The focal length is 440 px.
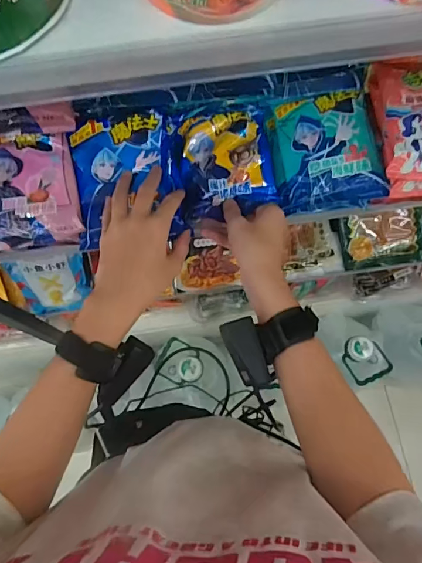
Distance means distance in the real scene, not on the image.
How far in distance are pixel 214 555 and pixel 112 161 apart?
427mm

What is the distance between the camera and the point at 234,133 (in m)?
0.576

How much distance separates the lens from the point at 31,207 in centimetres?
51.8

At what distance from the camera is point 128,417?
636 millimetres

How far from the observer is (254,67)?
0.341 meters

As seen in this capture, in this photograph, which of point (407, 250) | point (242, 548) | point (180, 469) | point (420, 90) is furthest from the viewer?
point (407, 250)

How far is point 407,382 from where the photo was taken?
138.0 centimetres

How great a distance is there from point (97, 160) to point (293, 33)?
0.950ft

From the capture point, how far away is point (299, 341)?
0.438 m

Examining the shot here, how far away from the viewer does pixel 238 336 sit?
44.9 cm

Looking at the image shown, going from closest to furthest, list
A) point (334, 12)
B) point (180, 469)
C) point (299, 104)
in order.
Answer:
point (334, 12)
point (180, 469)
point (299, 104)

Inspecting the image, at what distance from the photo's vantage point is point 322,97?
1.904 ft

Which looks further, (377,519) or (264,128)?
(264,128)

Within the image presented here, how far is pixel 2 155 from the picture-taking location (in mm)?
537

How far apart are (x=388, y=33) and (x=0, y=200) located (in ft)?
1.434

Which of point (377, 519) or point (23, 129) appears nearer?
point (377, 519)

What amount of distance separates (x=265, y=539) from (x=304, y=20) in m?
0.361

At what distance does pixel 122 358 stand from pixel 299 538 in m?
0.235

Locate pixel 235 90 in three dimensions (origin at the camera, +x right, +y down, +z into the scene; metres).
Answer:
(0.031, -0.244, 0.556)

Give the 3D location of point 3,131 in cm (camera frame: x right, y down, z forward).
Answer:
(-25.1, -18.2, 52.5)

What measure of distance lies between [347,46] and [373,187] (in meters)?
0.229

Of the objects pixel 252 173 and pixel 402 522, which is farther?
pixel 252 173

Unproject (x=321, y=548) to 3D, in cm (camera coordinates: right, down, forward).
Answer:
(6.9, 16.7, 27.5)
